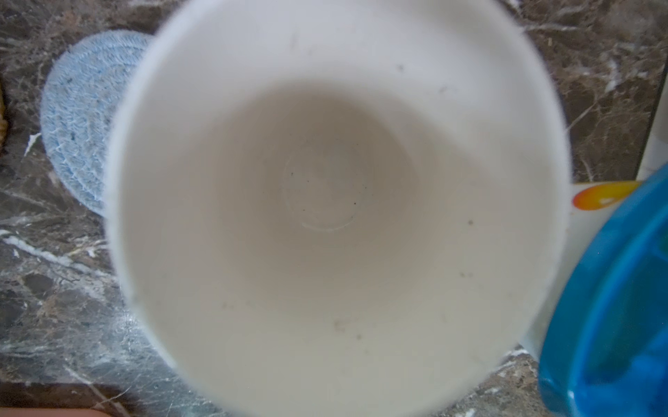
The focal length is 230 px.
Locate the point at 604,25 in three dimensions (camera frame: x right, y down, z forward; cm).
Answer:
(17.9, -11.2, 15.5)

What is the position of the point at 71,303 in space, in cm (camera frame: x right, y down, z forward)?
(-17.3, 6.0, 15.4)

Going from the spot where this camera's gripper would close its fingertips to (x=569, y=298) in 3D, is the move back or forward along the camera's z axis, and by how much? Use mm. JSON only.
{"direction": "back", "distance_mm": 19}

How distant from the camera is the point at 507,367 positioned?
0.19 m

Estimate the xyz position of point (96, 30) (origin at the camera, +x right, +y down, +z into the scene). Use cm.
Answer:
(-13.3, -9.2, 13.1)

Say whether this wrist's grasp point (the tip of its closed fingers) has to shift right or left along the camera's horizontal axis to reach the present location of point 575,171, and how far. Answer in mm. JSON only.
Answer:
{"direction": "right", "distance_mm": 177}

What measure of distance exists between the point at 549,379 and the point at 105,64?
0.793 feet

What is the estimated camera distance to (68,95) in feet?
0.42

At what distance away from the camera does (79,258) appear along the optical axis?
5.90 inches

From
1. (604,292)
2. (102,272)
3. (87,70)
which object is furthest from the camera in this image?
(102,272)

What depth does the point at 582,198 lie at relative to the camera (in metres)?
0.09

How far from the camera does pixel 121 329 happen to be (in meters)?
0.16

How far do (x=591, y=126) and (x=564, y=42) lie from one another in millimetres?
58

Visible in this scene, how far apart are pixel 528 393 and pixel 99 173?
1.161ft

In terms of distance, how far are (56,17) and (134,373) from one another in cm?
21.2

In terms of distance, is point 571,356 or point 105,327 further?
point 105,327

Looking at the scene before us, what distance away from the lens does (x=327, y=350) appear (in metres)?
0.07

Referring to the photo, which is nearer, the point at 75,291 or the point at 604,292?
the point at 604,292

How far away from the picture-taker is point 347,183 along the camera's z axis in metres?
0.14

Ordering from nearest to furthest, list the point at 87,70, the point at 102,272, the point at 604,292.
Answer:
the point at 604,292 < the point at 87,70 < the point at 102,272

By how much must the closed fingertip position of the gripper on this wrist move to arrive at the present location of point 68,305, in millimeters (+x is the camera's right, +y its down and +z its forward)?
(-174, 11, 60)

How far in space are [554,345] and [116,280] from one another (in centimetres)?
23.0

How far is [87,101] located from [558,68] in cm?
29.1

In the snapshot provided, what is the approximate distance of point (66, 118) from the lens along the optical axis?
13.1cm

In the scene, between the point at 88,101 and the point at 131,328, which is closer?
the point at 88,101

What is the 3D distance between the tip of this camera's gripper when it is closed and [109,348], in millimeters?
173

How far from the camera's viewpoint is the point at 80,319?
156 millimetres
